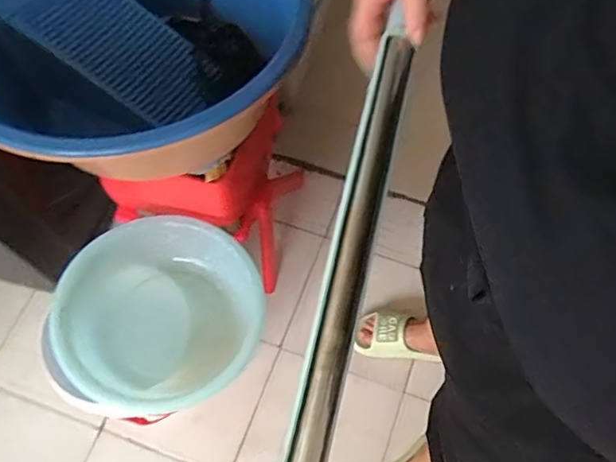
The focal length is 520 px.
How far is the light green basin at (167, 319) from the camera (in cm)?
88.7
